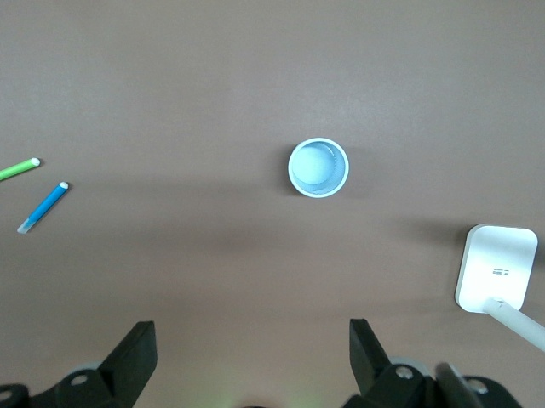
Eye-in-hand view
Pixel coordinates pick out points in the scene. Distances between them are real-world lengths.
How far apart, point to point, are point (184,270) and point (253,382)?
=> 275 millimeters
how far away is the blue cup at (318,167) from point (425,389)
=> 501 millimeters
